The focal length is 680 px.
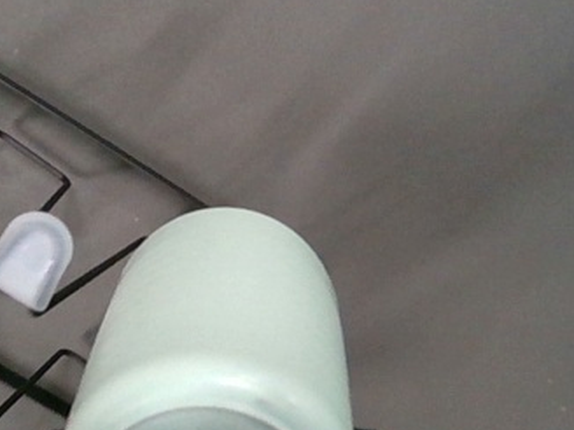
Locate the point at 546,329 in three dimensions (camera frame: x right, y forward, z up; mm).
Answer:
(140, 374, -62)

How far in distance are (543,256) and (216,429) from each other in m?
0.29

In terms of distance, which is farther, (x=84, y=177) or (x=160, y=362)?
(x=84, y=177)

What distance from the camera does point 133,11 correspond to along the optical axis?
1.036 feet

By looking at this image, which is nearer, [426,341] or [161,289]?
[161,289]

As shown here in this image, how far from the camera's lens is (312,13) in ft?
1.07

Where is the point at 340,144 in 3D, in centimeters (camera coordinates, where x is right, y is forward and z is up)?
(2.6, 34.0, 3.5)

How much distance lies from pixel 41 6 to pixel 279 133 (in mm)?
127

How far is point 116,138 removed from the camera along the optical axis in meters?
0.33

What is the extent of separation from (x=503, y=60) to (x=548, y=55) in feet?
0.08

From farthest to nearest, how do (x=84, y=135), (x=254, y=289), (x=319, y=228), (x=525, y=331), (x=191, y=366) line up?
(x=525, y=331)
(x=319, y=228)
(x=84, y=135)
(x=254, y=289)
(x=191, y=366)

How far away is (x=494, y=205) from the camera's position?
0.36m

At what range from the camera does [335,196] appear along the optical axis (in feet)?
1.13

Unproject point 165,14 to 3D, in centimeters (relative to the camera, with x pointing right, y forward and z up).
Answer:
(-5.8, 31.8, 9.4)

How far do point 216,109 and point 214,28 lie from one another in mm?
38

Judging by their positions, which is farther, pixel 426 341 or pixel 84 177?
pixel 426 341

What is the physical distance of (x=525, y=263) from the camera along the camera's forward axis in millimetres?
365

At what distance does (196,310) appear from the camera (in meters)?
0.14

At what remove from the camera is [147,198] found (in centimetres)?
33.3

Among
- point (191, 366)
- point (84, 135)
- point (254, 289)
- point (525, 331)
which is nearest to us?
point (191, 366)

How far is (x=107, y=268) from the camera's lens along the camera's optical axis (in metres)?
0.34

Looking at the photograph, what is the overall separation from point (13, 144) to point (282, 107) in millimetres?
131

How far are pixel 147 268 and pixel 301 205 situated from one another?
18.0 cm
